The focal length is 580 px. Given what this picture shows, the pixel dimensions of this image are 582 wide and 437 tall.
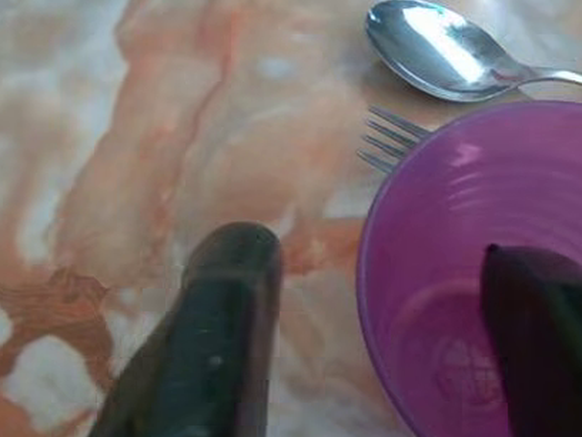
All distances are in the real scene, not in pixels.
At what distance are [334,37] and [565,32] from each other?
3.69 inches

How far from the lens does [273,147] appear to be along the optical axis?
20.9 centimetres

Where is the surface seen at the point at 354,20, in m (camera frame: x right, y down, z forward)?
(0.026, -0.082, 0.233)

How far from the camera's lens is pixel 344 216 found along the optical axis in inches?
7.68

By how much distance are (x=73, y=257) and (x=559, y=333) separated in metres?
0.165

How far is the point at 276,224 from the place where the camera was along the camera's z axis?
19.6cm

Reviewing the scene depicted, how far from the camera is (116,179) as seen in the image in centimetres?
20.9

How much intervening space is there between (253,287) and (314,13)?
181mm

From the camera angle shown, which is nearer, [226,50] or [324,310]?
[324,310]

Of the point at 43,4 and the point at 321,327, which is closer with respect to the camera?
the point at 321,327

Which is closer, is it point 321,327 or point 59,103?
point 321,327

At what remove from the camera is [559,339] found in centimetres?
7.0

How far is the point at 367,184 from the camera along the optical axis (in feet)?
0.654

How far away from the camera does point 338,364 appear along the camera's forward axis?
0.174 meters

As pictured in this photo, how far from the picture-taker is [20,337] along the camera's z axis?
0.613 ft

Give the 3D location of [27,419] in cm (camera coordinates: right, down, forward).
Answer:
(-7.7, 5.9, 17.6)

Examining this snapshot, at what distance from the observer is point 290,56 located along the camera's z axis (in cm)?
22.7

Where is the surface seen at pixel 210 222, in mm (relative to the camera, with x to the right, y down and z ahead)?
(-28, 1, 198)

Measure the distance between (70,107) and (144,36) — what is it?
4.3cm

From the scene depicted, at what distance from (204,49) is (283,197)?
7.6 centimetres

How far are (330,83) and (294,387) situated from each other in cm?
11.3
